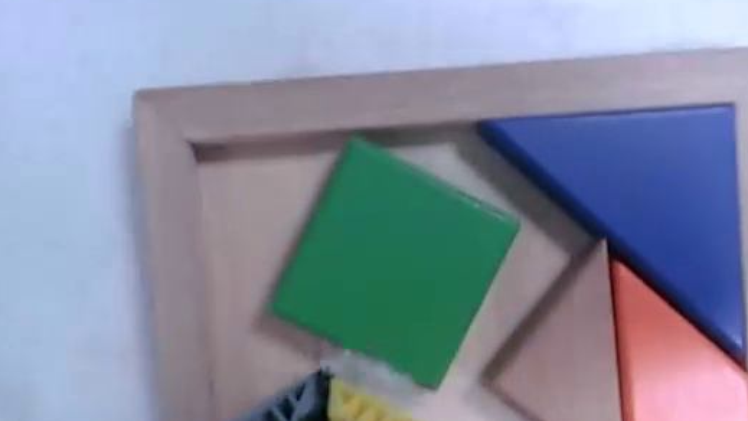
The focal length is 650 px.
Set the gripper width for the green square: how wide is it in mm?
About 37 millimeters.
What is the depth value of the plain wood triangle at (x=571, y=374) in mm?
Roughly 125 millimeters.
Tell me the distance from the camera to the square wooden tray. I need it in mm.
The depth is 124 millimeters.
